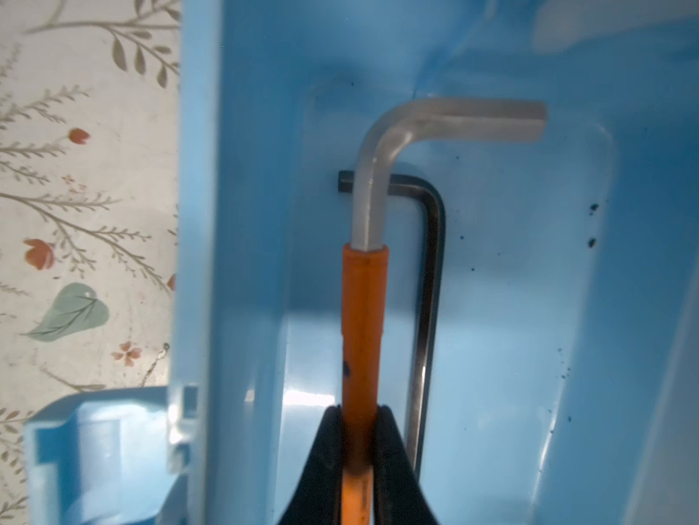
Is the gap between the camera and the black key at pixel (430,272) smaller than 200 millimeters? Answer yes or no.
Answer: Yes.
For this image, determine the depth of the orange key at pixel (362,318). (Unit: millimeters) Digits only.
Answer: 74
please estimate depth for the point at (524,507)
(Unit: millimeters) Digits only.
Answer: 154
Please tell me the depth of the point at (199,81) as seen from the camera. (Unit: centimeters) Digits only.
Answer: 4.7
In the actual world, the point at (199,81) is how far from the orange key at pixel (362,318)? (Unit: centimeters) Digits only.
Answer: 5.5
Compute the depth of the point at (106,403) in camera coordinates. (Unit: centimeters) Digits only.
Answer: 8.2
